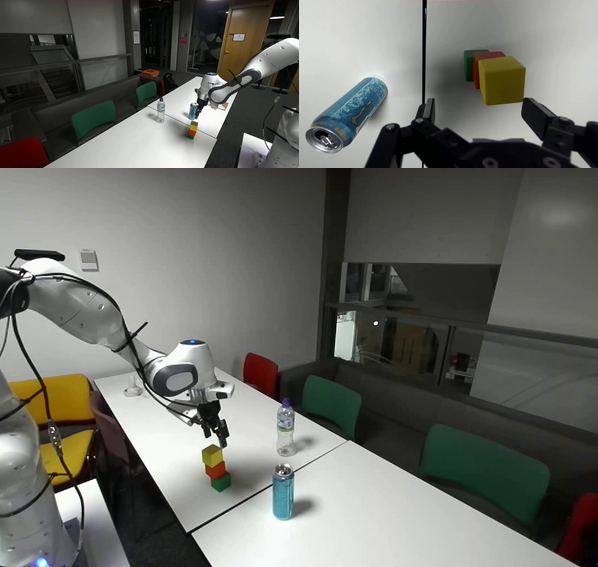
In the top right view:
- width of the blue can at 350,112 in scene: 6.3 centimeters
